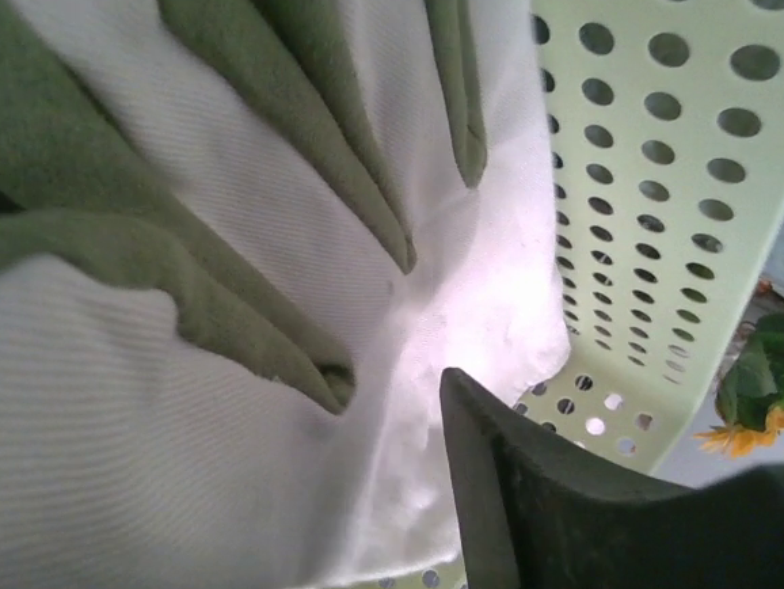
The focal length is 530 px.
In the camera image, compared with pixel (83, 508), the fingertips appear higher.
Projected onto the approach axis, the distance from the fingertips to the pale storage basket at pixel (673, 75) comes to 2.8 cm.
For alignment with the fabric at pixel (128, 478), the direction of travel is left.
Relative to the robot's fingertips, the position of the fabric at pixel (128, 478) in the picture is lower.
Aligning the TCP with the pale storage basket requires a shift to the right.
